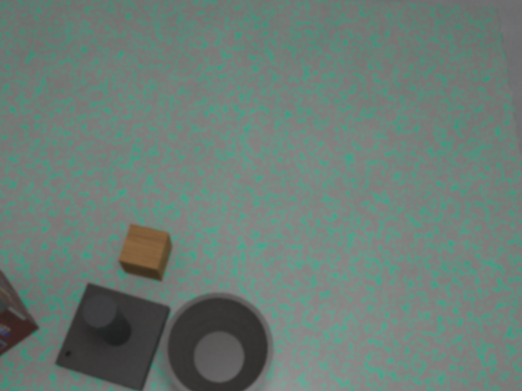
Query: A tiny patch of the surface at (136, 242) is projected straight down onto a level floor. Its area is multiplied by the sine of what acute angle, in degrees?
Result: 90°
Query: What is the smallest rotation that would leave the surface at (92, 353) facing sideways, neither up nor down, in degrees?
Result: 90°
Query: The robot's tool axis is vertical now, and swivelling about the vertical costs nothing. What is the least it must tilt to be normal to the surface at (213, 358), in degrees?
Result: 0°
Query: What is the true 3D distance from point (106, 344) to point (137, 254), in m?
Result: 0.077 m
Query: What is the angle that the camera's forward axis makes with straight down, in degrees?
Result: 26°
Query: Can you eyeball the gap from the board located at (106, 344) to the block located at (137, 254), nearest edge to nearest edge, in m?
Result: 0.020 m
